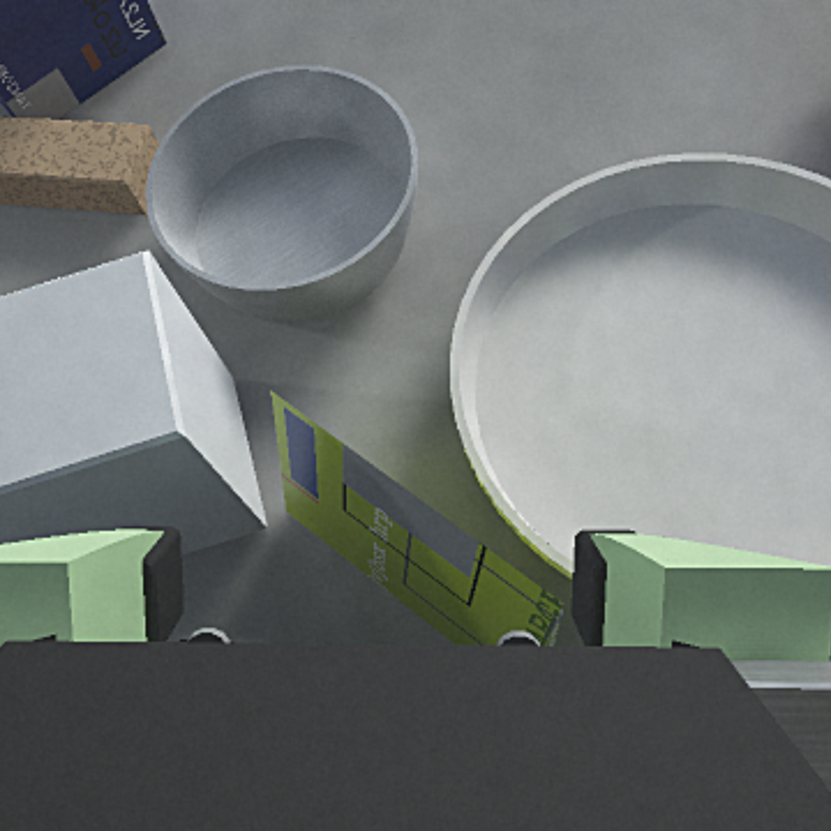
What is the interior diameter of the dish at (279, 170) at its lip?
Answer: 7.1 cm
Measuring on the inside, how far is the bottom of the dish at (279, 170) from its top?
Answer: 2.3 cm
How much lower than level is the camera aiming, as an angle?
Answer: 66°
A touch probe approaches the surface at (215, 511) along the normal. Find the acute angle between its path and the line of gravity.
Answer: 90°
